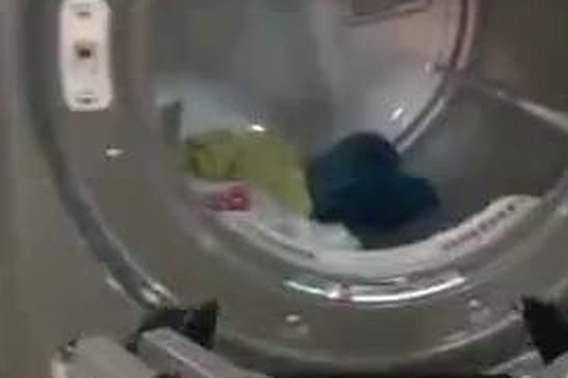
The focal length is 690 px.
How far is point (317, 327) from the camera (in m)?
0.099
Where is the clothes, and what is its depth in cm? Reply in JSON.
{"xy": [292, 180], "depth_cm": 18.0}
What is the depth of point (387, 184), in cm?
17.8
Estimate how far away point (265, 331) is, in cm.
9.7
